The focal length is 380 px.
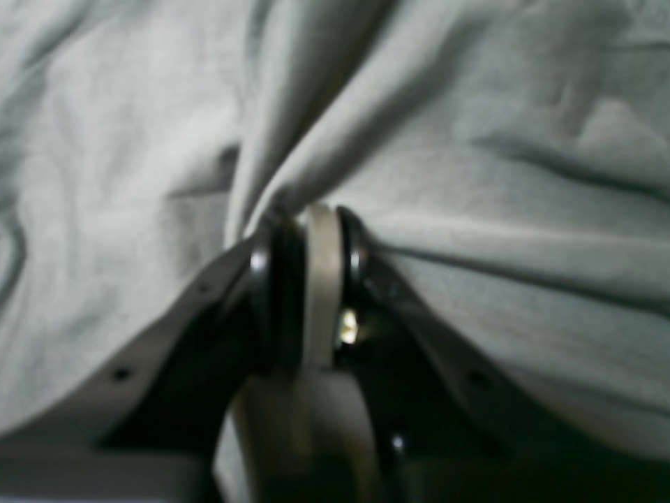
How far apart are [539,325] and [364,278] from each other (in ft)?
0.184

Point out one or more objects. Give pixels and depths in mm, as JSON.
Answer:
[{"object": "t-shirt", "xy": [509, 209], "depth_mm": 115}]

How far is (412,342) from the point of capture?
7.2cm

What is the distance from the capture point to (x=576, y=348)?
109 millimetres

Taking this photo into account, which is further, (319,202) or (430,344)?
(319,202)

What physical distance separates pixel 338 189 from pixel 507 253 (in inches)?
2.00

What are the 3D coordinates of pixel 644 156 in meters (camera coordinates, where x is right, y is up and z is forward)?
(0.083, 0.026, 0.109)

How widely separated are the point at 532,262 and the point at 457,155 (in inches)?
1.48

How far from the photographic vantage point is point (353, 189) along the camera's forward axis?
116 mm

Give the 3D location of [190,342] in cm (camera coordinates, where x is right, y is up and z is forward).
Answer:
(-2.6, -1.7, 6.7)

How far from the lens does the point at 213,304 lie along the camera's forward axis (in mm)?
76

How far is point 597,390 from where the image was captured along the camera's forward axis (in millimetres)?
108

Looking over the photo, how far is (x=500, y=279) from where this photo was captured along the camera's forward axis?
11.3 cm

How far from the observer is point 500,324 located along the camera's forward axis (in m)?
0.111

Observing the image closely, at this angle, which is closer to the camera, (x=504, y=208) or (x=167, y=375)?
(x=167, y=375)

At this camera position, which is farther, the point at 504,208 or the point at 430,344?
the point at 504,208

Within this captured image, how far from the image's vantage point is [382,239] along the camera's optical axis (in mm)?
113

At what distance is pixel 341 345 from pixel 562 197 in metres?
0.076
